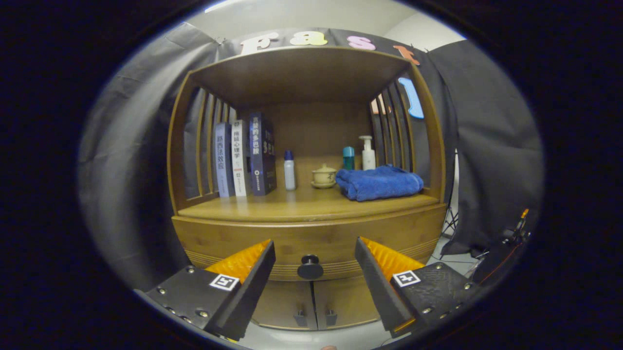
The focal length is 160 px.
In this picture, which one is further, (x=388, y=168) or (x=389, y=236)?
(x=388, y=168)

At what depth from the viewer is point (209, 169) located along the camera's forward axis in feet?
1.214

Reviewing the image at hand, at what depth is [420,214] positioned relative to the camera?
0.759 ft

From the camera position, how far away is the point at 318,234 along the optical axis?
0.221 m

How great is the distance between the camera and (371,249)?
0.388ft

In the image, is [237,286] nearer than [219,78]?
Yes

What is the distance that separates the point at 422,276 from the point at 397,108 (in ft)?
1.528

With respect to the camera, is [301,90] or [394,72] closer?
[394,72]

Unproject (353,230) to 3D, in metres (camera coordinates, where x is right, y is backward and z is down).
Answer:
(0.058, -0.222, 0.083)

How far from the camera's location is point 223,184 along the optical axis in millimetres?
404

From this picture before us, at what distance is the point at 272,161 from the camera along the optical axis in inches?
20.51

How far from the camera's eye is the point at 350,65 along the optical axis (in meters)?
0.295

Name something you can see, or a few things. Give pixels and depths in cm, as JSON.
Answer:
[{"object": "pump bottle", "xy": [368, 153], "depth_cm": 49.0}, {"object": "teal bottle", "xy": [348, 158], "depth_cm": 48.1}, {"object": "lidded cup", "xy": [324, 176], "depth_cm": 46.7}, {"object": "wooden cabinet", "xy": [311, 233], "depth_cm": 22.1}, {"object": "folded blue towel", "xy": [378, 182], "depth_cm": 29.1}, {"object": "desk", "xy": [292, 206], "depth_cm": 29.1}]

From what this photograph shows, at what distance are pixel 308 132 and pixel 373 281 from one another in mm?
558

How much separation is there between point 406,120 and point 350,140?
0.837ft

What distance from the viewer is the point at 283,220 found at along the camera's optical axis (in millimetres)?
235

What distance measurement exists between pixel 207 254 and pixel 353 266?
0.874 feet

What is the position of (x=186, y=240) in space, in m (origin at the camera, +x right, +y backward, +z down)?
(-0.246, -0.211, 0.130)
